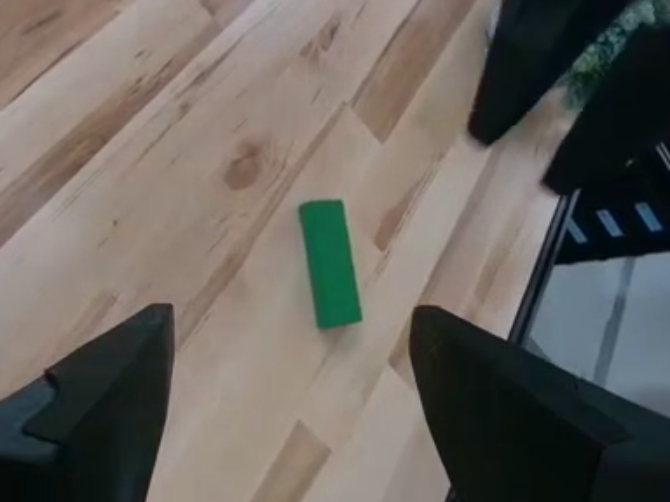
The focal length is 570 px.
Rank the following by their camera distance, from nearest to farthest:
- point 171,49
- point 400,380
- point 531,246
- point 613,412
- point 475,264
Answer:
point 613,412
point 171,49
point 400,380
point 475,264
point 531,246

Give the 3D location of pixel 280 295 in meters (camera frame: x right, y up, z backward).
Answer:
(-0.033, -0.026, -0.329)

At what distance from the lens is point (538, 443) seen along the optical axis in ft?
0.25

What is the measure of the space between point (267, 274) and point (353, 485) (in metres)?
0.14

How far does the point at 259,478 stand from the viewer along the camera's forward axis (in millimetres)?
303

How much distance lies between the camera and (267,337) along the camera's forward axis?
12.56 inches

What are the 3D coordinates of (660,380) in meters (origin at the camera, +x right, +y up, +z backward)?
(1.341, -0.541, -2.587)

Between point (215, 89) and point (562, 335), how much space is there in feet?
7.05

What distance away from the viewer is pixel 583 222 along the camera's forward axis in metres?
0.77

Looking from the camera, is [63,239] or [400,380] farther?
[400,380]

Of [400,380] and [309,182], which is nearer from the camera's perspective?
[309,182]

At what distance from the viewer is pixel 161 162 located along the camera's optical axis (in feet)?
0.95

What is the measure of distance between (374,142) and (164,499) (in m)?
0.26

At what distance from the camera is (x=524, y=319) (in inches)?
19.22

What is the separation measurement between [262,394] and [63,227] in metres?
0.14

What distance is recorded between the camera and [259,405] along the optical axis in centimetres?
30.9

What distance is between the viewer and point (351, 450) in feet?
1.14

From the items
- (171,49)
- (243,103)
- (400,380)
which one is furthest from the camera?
(400,380)

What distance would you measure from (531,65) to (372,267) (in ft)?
0.67

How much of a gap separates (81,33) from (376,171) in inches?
8.31

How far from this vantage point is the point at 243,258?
1.036ft

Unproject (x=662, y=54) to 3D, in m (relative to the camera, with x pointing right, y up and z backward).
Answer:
(0.099, 0.060, -0.186)

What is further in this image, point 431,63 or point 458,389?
point 431,63
